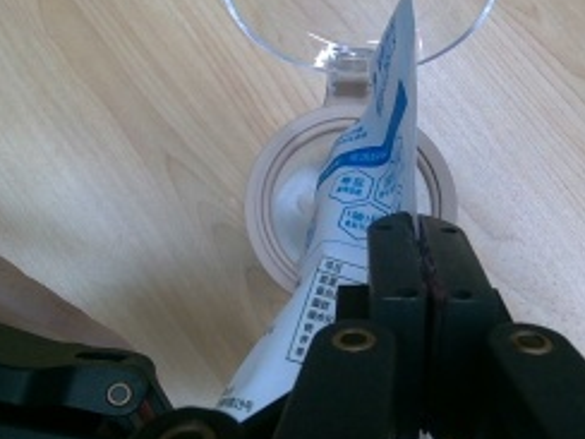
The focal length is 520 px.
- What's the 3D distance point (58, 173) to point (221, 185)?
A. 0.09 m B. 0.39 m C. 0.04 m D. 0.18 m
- A
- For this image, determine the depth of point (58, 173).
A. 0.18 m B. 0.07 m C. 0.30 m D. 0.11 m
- C
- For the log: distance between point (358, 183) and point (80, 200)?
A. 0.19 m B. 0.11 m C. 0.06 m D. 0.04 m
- A
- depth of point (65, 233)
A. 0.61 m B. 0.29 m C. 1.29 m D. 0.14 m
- B
